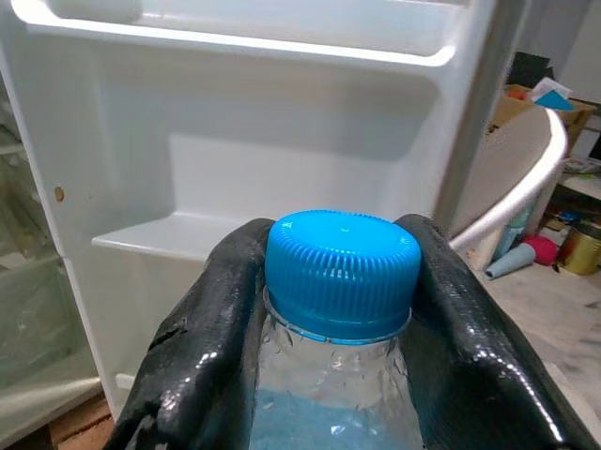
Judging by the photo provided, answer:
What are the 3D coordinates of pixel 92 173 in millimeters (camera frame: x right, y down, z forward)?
(-224, -49, 413)

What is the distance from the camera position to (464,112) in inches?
11.20

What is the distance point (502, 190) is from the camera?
0.45 m

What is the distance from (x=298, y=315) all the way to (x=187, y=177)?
39.1cm

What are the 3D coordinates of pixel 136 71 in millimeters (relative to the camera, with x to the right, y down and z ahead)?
(-161, -146, 376)

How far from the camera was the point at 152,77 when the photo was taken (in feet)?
1.24

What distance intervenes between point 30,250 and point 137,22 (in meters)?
0.43

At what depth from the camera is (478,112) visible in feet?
1.00

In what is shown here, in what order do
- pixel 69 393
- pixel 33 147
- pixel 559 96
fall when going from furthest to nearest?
1. pixel 559 96
2. pixel 69 393
3. pixel 33 147

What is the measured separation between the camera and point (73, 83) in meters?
0.37

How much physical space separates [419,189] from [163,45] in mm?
240

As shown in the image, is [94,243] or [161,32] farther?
[94,243]

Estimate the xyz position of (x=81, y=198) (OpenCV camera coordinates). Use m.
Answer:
(-0.234, -0.023, 0.408)

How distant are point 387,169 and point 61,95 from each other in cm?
32.1

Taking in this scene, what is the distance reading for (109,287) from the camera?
0.47 metres

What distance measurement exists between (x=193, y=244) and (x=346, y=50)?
0.25 meters

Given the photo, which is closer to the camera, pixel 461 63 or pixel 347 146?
pixel 461 63

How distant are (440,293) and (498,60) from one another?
0.974 ft

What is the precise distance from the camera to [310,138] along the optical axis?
0.38 meters

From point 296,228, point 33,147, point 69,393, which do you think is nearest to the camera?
point 296,228

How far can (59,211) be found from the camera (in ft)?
1.27

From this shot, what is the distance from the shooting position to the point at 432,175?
12.09 inches

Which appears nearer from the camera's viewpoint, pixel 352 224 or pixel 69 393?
pixel 352 224
